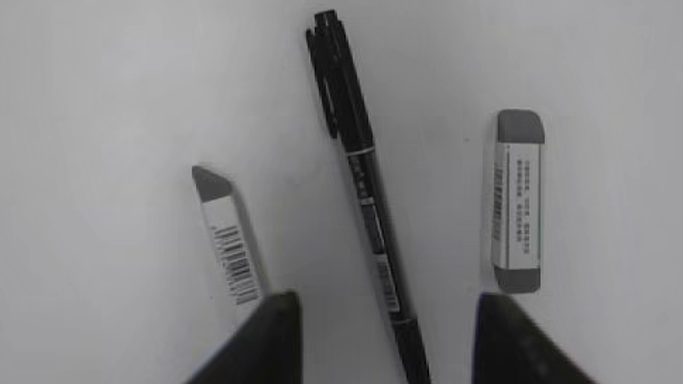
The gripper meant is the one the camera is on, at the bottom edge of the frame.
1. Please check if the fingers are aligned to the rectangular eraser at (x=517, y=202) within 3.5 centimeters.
no
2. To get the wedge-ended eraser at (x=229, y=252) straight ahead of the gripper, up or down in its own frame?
down
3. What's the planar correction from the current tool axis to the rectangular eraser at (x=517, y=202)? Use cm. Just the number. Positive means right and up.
4.8, -2.8
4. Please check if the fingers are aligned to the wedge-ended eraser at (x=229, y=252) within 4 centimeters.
no
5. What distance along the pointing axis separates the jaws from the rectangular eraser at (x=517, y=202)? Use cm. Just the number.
12.8
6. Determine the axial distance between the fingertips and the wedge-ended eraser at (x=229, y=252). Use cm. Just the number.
10.3
